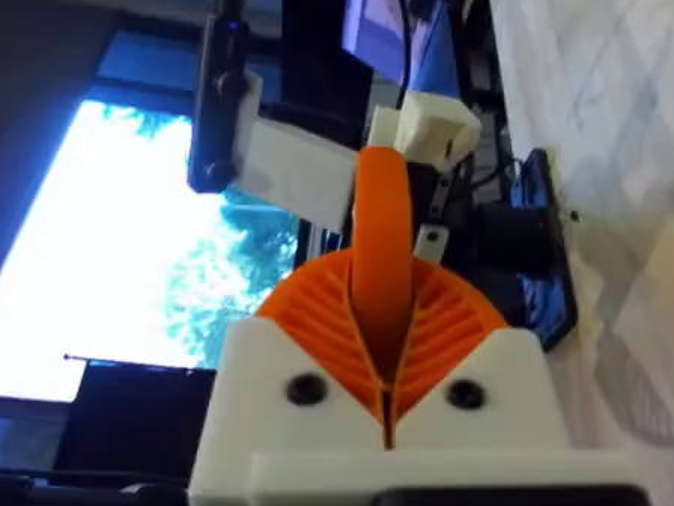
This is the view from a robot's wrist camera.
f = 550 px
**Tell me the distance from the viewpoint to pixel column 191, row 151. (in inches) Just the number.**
15.8

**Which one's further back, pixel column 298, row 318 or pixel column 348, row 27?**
pixel column 348, row 27

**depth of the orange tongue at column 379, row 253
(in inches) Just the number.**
5.9

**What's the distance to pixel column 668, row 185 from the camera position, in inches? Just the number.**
13.2

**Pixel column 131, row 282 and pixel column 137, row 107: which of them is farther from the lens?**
pixel column 137, row 107

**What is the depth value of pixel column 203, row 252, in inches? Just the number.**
113.7

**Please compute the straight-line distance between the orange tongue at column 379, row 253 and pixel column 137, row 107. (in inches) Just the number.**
135.4

